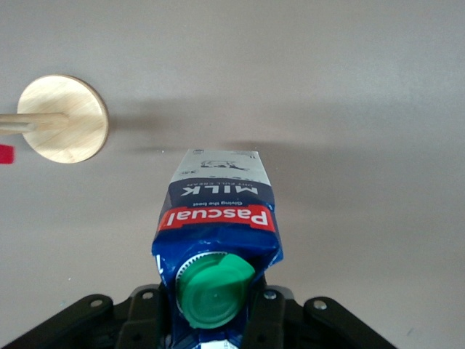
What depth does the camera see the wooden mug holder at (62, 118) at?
392mm.
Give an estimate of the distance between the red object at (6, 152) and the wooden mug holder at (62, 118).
236mm.
